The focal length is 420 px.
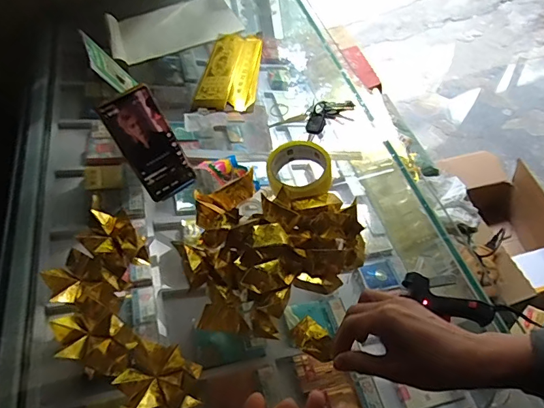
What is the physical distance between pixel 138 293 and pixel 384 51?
1.82 m

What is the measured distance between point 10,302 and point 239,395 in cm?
33.0

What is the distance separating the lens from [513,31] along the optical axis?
2018mm

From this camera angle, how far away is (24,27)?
104.1cm

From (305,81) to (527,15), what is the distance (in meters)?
1.71

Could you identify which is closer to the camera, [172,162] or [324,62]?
[172,162]

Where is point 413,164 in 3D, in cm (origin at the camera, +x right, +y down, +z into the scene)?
(30.7, -8.5, 88.8)

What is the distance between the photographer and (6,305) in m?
0.60

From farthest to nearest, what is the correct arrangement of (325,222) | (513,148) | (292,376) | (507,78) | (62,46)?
(507,78) > (513,148) > (62,46) > (292,376) > (325,222)

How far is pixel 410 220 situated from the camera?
0.80m

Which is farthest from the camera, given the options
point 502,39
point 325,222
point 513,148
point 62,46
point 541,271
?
point 502,39

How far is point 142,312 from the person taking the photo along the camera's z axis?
601 millimetres

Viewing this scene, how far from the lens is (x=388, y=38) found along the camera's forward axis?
217.0 centimetres

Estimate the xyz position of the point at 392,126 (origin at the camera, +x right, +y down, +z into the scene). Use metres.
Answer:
(0.292, -0.188, 1.000)

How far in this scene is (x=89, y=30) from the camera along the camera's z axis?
1001mm

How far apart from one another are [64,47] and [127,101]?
1.715ft

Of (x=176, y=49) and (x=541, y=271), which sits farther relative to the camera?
(x=541, y=271)

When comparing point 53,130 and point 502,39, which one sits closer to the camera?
point 53,130

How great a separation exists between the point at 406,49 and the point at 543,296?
1327 mm

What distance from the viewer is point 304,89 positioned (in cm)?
104.4

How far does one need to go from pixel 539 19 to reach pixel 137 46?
2.08 m

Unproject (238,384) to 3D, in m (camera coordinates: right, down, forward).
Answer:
(-0.044, 0.246, 0.579)

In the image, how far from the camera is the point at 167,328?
0.61m
